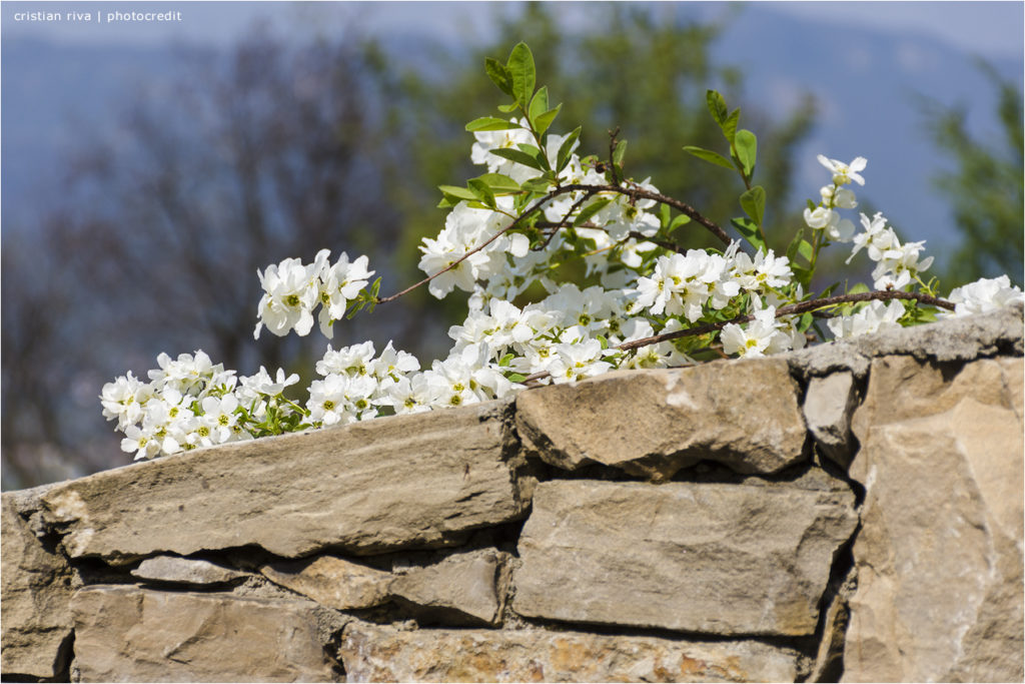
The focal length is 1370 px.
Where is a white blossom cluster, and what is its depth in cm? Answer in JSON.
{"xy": [189, 404], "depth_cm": 109.5}
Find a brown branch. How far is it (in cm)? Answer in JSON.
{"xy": [788, 311], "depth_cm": 97.9}
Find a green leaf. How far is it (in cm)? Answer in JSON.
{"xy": [522, 74], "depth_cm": 98.2}
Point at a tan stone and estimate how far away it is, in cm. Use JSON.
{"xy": [301, 493], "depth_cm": 99.8}
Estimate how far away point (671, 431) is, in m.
0.908
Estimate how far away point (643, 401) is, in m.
0.916
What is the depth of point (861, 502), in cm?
87.8
